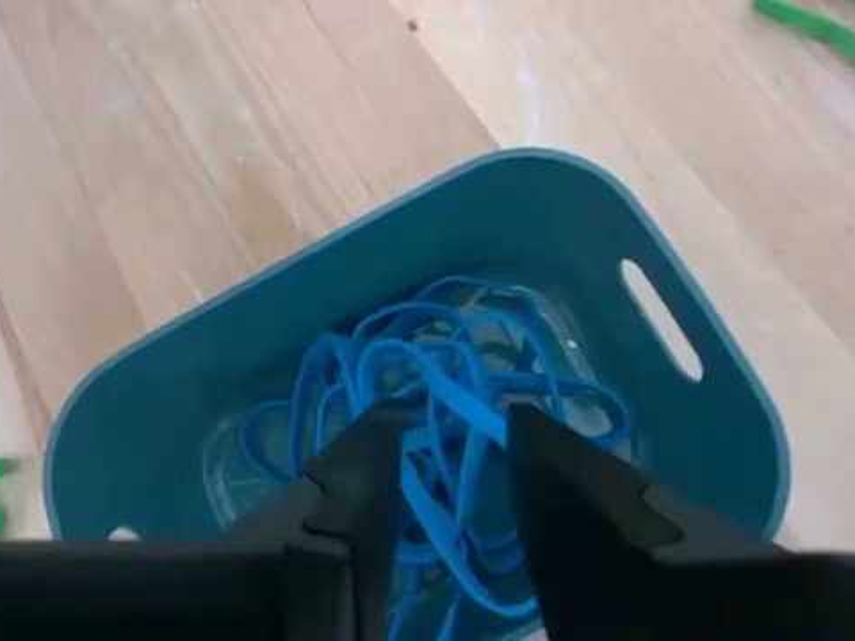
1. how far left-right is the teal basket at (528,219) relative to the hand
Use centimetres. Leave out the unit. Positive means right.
2
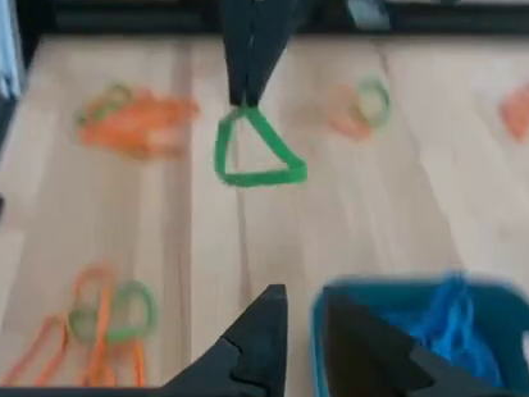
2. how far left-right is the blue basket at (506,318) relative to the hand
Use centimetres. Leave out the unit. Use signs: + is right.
16
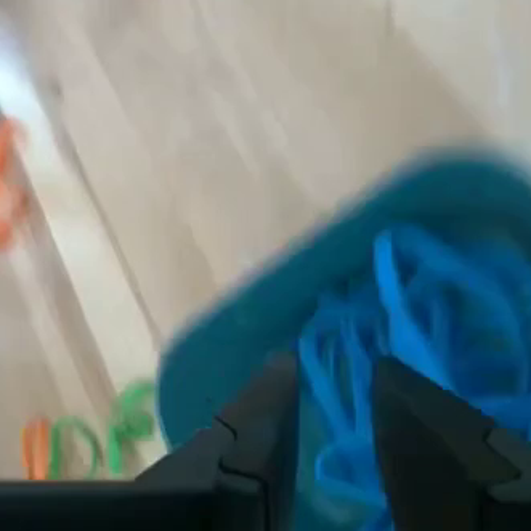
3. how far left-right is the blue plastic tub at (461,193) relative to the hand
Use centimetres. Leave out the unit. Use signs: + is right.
4
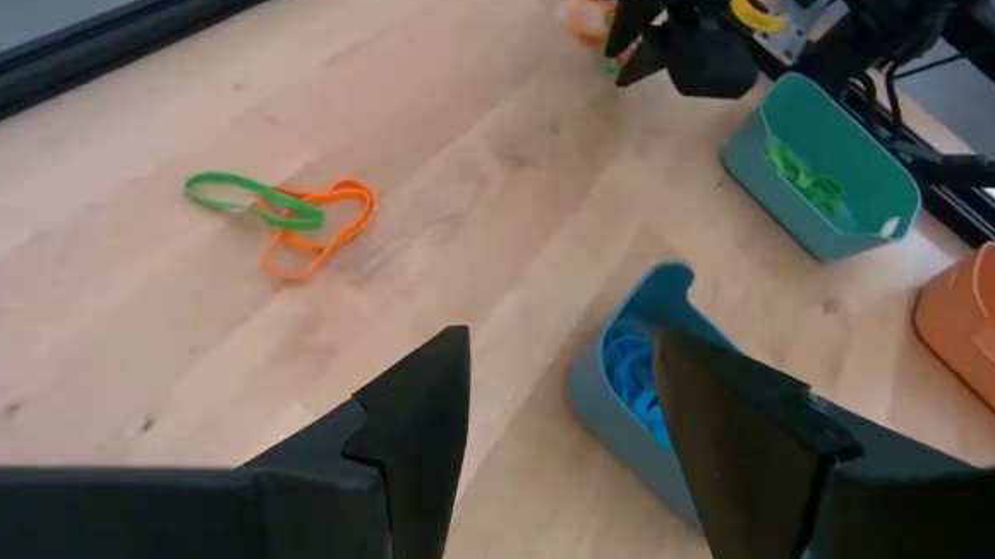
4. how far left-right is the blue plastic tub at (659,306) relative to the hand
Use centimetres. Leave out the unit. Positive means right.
8
